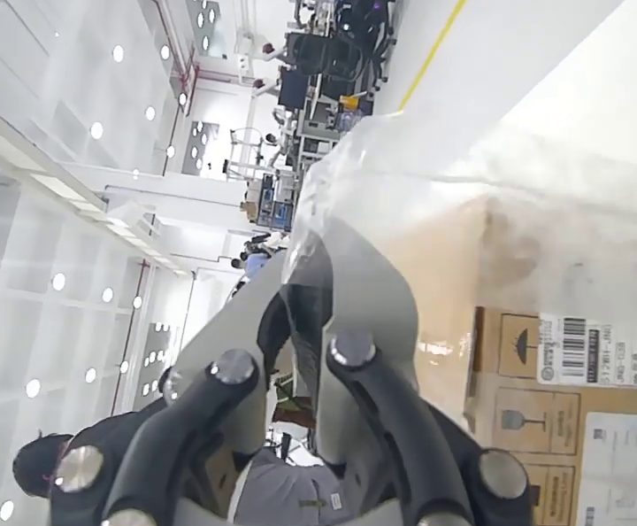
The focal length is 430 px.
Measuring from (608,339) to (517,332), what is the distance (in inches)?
2.03

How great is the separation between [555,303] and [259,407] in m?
0.20

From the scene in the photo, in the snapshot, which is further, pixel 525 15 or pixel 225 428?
pixel 525 15

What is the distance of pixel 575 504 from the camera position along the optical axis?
0.22 meters

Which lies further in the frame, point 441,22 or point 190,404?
point 441,22

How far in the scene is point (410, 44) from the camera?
3.59 m

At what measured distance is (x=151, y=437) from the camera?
0.07 meters

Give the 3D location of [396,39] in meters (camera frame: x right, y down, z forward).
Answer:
(0.751, -2.192, 4.068)

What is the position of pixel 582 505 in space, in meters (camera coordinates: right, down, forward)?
(0.140, 0.129, 0.221)

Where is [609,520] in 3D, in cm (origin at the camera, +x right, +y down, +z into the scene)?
(15.6, 13.8, 22.2)

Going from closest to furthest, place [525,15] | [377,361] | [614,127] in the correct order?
[377,361]
[614,127]
[525,15]

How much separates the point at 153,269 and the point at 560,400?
7391mm

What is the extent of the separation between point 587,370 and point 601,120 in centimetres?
25.8

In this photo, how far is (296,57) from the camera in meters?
4.54

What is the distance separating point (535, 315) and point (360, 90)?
16.538ft

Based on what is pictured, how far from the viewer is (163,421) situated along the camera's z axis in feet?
0.24

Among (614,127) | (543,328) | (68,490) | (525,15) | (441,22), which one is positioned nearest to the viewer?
(68,490)

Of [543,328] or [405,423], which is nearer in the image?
[405,423]

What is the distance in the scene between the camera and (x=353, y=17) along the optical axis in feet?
14.06

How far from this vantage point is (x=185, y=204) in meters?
5.84

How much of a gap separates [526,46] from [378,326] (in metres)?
2.09

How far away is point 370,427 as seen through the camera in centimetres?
8.2

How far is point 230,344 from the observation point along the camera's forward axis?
0.09 meters
